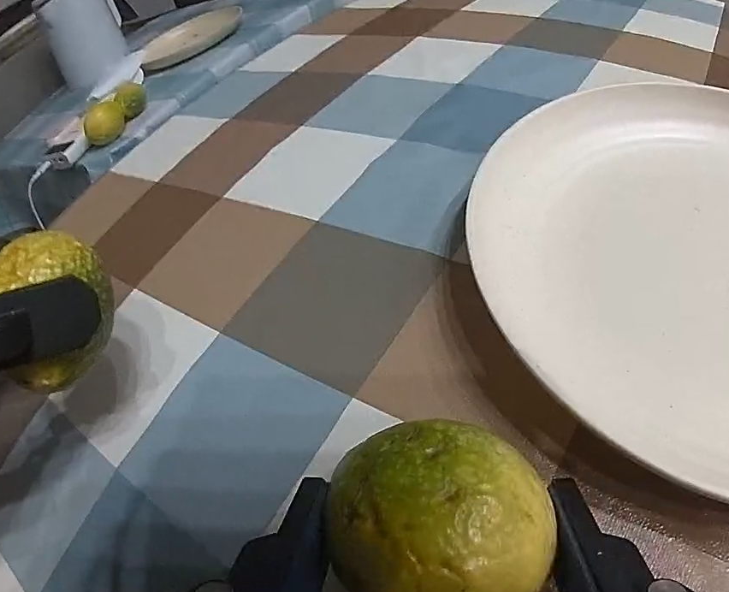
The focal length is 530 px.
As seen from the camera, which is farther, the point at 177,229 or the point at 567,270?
the point at 177,229

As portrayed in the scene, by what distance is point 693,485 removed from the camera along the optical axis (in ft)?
0.306

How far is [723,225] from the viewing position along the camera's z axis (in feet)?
0.554

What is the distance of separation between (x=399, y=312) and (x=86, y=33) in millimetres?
998

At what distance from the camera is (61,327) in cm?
12.0

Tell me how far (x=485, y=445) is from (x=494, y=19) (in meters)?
0.360

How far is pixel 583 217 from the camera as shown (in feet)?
0.613

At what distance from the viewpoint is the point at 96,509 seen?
161 millimetres

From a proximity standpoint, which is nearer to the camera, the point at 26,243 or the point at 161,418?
the point at 26,243

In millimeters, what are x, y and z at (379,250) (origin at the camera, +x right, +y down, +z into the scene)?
(6, -18, 206)

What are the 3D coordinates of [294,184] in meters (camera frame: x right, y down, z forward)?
(-0.035, -0.055, 0.253)

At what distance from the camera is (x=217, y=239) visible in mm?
239

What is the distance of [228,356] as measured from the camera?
19.0cm

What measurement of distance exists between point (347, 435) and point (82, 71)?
1033 millimetres

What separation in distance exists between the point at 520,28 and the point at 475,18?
44mm

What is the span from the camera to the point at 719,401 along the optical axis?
127mm

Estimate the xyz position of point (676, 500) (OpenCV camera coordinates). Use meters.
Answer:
(0.084, 0.054, 0.116)

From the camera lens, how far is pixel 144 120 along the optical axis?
0.621 metres

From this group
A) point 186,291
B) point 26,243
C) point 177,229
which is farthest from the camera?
point 177,229

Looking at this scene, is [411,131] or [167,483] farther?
[411,131]

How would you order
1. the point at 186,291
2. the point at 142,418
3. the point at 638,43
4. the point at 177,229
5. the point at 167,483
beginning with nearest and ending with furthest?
the point at 167,483 < the point at 142,418 < the point at 186,291 < the point at 177,229 < the point at 638,43

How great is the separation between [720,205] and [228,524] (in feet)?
0.711

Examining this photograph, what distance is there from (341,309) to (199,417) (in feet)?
0.210
